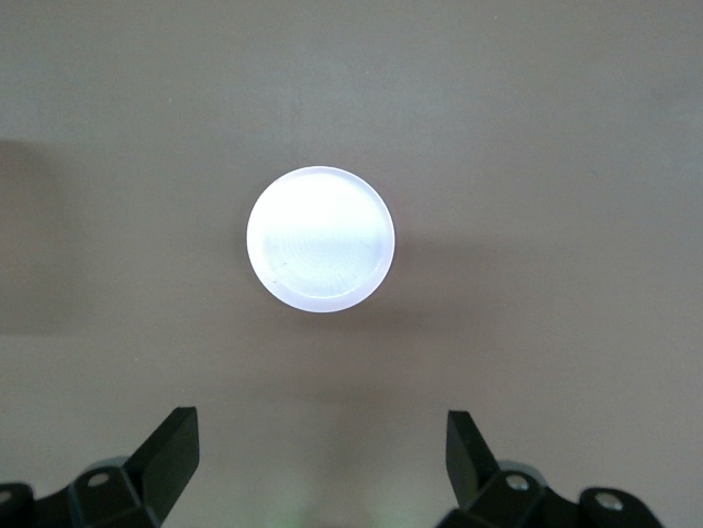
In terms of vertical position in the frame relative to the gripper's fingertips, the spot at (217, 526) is further down.
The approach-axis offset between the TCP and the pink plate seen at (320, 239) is 39 centimeters.
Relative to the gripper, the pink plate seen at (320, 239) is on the left.
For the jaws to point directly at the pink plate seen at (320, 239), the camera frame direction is up.
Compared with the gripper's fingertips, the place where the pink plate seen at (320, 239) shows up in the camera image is higher.
